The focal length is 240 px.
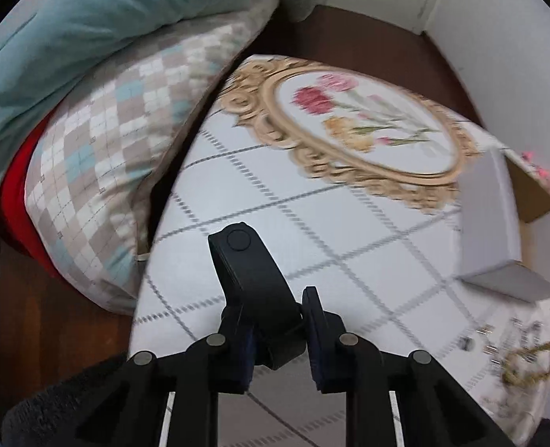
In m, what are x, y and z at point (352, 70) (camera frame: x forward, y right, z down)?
(0.957, 0.365, -0.737)

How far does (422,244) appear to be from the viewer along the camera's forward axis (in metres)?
0.185

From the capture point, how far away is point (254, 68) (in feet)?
0.824

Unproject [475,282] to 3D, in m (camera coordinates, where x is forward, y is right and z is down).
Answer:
(0.166, 0.189, 0.055)

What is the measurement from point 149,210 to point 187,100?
128 mm

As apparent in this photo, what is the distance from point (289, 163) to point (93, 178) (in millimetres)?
175

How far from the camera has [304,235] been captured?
0.594 feet

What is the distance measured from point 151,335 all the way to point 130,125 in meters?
0.187

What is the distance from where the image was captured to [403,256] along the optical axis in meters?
0.180

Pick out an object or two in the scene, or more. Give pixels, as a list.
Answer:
- box (492, 215)

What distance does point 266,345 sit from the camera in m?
0.092

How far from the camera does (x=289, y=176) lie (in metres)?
0.198

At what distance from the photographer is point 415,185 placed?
0.676 ft

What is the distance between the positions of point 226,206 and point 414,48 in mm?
1911

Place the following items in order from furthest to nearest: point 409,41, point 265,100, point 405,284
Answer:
point 409,41, point 265,100, point 405,284

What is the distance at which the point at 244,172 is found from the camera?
196mm

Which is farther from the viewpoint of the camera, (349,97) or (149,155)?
(349,97)

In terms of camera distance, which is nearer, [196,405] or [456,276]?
[196,405]
